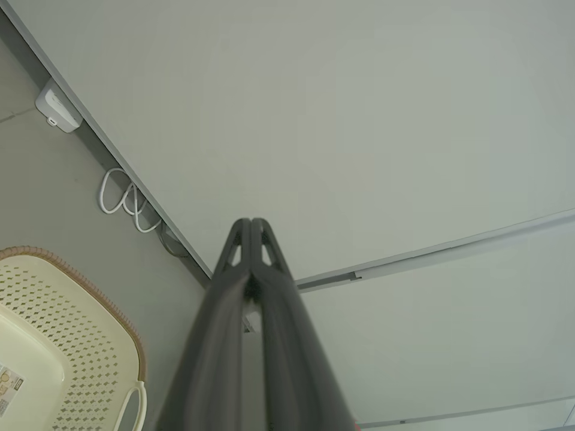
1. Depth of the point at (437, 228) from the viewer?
approximately 32.3 inches
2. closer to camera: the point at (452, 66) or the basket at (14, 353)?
the basket at (14, 353)
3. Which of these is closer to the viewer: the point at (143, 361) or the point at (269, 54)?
the point at (143, 361)
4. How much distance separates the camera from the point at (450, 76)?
approximately 23.1 inches
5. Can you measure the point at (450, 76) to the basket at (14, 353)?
approximately 35.2 inches
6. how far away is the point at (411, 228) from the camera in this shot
approximately 32.2 inches
